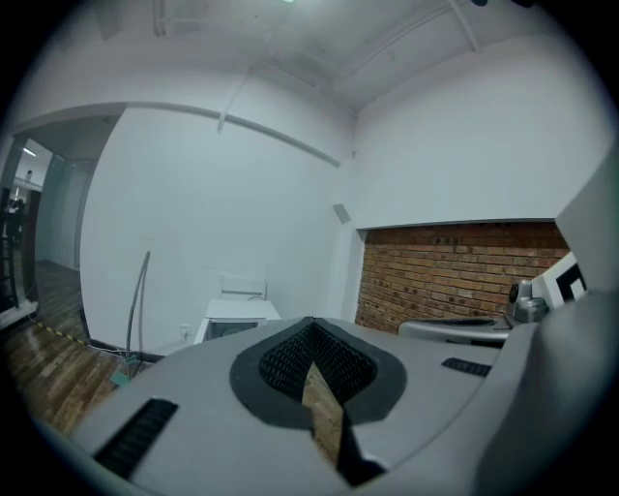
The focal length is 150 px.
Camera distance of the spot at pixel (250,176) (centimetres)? 103.0 cm
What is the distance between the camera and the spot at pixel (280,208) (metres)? 1.173 m
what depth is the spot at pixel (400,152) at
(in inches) 41.4 in
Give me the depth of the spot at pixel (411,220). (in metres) 0.976 m
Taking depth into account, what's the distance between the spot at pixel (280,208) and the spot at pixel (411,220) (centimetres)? 103.7 cm
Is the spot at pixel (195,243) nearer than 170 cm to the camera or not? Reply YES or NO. YES
